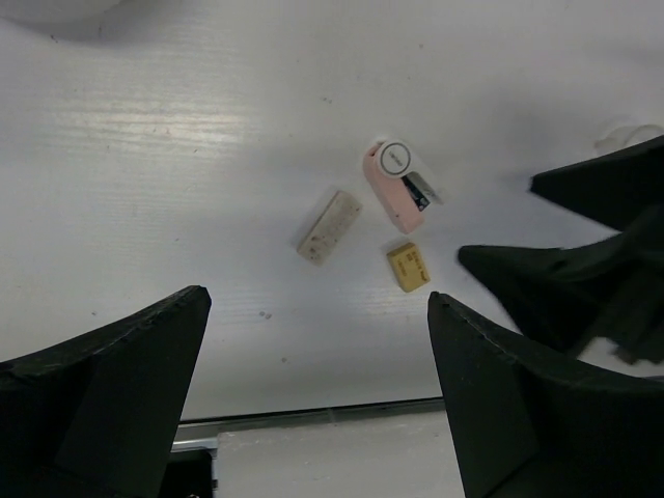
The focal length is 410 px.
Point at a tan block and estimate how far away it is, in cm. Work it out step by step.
Location: (409, 266)
Edges: (399, 246), (418, 288)
Size in the image = √((418 − 399)² + (288 − 246)²) = 46 px
Real size ≈ 3.6 cm
Depth = focal length × real size / size in the image = 410 × 3.6 / 46 = 32.1 cm
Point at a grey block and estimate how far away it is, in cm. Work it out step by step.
Location: (329, 225)
Edges: (306, 260), (353, 196)
Size in the image = √((353 − 306)² + (260 − 196)²) = 79 px
Real size ≈ 5.6 cm
Depth = focal length × real size / size in the image = 410 × 5.6 / 79 = 29.1 cm
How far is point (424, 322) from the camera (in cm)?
33.6
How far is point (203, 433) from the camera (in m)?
0.316
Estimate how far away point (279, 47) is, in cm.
26.5
